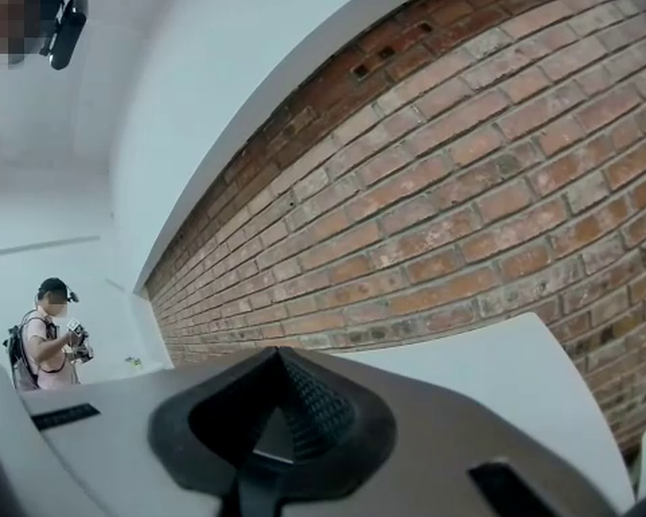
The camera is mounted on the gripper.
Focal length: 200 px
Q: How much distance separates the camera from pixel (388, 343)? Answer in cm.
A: around 48.1 centimetres
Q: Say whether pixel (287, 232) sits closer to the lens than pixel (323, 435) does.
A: no
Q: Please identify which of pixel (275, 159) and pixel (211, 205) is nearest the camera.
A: pixel (275, 159)
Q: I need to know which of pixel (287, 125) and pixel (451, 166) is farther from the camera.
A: pixel (287, 125)
